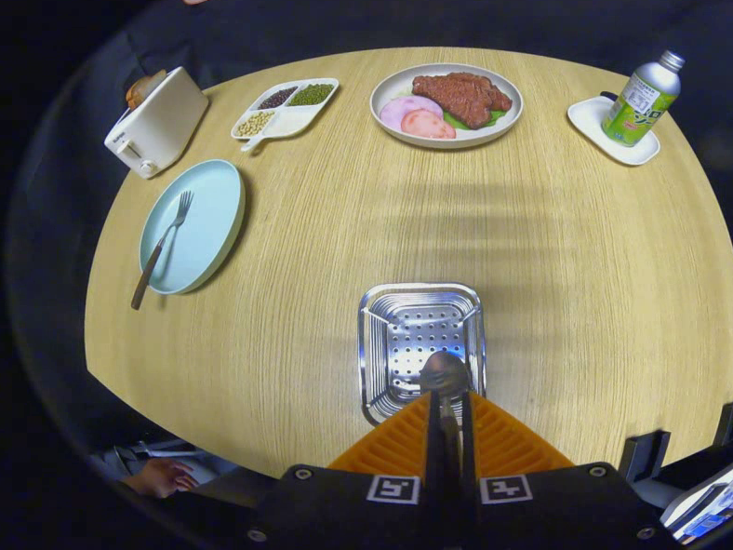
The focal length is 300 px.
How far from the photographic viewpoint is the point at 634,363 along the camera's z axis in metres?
0.203

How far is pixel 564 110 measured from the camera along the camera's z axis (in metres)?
0.311

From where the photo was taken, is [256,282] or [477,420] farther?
[256,282]

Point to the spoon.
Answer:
(445, 375)

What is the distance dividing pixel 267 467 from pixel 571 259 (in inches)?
16.90

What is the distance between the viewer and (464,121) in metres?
0.312

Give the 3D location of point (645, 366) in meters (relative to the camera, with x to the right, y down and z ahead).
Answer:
(0.271, 0.112, 0.198)

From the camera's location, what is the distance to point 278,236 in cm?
34.2

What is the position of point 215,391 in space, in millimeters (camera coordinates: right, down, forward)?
(-194, 154, 312)

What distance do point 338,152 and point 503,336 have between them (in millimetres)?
314

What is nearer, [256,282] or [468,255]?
[468,255]

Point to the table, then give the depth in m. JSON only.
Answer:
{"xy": [593, 299], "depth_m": 0.236}

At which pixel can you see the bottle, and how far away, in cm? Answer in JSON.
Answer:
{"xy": [641, 99], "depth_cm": 18.3}

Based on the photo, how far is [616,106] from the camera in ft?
0.765

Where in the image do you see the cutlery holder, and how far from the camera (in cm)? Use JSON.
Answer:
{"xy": [420, 336], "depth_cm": 26.1}

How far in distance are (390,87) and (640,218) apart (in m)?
0.397

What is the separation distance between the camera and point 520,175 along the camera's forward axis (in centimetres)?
29.4

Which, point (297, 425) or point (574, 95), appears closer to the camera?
point (297, 425)

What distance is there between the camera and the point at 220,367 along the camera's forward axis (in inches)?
12.49

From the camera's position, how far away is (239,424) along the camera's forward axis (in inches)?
11.54

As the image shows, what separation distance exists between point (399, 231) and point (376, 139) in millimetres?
157
